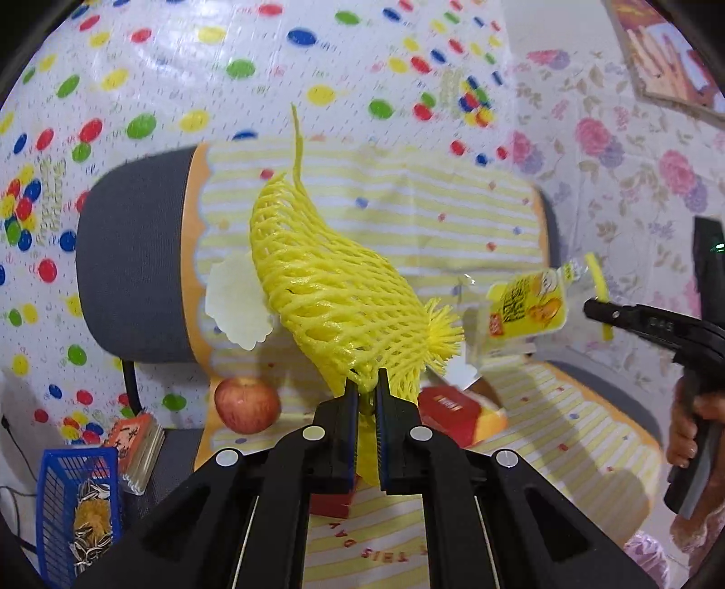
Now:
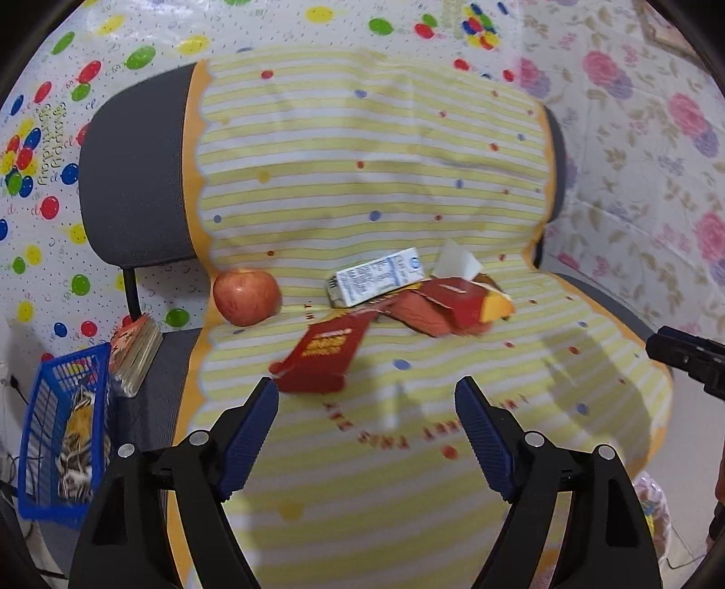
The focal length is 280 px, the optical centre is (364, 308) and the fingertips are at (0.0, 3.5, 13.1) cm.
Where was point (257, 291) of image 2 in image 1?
[259, 406]
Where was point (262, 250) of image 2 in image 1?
[261, 362]
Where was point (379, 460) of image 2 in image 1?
[380, 572]
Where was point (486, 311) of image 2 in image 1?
[480, 431]
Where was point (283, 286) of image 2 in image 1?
[283, 396]
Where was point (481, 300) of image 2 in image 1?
[475, 420]
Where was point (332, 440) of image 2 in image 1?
[338, 555]
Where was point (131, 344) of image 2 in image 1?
[136, 445]
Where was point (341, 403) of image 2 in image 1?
[344, 522]
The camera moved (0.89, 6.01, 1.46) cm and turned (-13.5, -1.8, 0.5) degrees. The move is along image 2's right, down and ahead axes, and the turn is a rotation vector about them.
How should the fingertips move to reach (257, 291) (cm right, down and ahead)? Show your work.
In image 1: (259, 406)
Lens distortion: too large to triangulate
Depth by eye ≈ 29.9 cm
Right of the camera ≈ -12.1 cm
Down from the camera ≈ -2.0 cm
From the fingertips = (right, down, depth) - fingertips = (-12.1, -2.0, 29.9) - (0.0, 3.5, 13.1) = (-12.1, -5.5, 16.8) cm
Would the fingertips close on that exact spot? no
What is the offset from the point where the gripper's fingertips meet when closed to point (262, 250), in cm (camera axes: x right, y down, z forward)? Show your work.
In image 1: (261, 362)
Lens distortion: too large to triangulate
Depth by eye ≈ 32.3 cm
Right of the camera ≈ -12.6 cm
Down from the camera ≈ -7.1 cm
From the fingertips = (right, down, depth) - fingertips = (-12.6, -7.1, 32.3) - (0.0, 3.5, 13.1) = (-12.6, -10.6, 19.2) cm
Would the fingertips close on that exact spot? no
